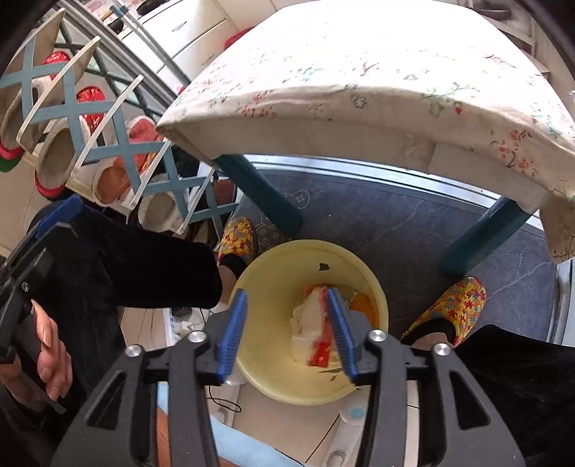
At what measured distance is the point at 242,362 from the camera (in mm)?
266

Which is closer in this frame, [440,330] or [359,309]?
[440,330]

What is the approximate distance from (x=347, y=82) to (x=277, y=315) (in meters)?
0.386

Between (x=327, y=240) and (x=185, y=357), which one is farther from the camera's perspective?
(x=327, y=240)

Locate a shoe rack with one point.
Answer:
(90, 119)

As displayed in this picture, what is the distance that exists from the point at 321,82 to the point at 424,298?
464mm

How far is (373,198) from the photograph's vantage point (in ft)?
1.752

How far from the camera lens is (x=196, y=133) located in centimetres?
23.8

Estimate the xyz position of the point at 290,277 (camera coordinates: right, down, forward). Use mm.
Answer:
(6, 65, 387)

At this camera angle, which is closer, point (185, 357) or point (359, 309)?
point (185, 357)

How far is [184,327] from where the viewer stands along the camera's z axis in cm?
59.2

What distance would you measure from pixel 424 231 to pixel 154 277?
584 millimetres

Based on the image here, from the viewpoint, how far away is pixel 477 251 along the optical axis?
0.256 meters

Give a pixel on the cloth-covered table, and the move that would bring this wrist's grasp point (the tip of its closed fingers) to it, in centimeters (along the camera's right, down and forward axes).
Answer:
(359, 90), offset (4.7, -13.7, -1.2)

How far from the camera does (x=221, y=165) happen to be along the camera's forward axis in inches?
13.76

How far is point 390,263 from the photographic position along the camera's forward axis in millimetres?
468

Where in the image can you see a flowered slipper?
(453,305)

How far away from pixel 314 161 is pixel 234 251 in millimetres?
361

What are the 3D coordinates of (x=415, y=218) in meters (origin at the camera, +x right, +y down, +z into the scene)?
(0.314, -0.054, 0.473)

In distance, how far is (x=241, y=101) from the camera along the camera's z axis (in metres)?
0.167
